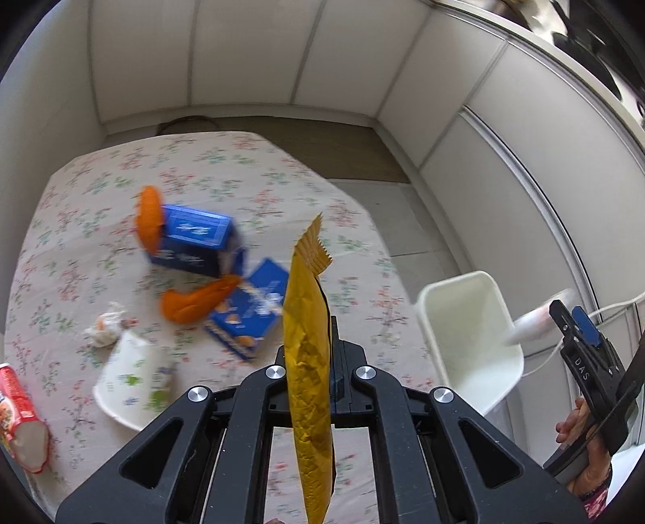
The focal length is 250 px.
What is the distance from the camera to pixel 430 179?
0.78 m

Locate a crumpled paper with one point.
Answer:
[107, 331]

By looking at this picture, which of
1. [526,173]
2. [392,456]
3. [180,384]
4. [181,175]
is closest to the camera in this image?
[392,456]

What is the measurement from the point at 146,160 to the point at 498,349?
710 mm

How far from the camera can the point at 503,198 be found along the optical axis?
20.93 inches

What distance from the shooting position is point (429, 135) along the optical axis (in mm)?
737

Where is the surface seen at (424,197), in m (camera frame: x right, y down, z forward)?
(0.386, -0.253, 0.865)

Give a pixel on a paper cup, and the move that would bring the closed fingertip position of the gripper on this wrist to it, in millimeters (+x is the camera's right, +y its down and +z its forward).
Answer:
(133, 379), offset (-155, 60, 13)

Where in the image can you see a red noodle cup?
(20, 419)

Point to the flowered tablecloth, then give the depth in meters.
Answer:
(242, 177), 0.339 meters

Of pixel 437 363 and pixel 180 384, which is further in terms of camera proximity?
pixel 437 363

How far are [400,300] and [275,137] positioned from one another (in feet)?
2.55

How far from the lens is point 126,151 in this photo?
0.29 m

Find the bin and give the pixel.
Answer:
(444, 306)

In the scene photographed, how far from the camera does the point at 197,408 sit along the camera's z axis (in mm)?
55

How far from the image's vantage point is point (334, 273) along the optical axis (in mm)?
307

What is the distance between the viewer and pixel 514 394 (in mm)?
515

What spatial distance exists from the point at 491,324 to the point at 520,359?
3.89 inches

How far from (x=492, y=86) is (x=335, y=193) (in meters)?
0.62

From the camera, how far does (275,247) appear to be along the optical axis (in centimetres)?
29.9

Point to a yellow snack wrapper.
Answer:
[306,387]

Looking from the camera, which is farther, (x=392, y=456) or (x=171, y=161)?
(x=171, y=161)

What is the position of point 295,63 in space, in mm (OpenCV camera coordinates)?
(-98, -713, 666)
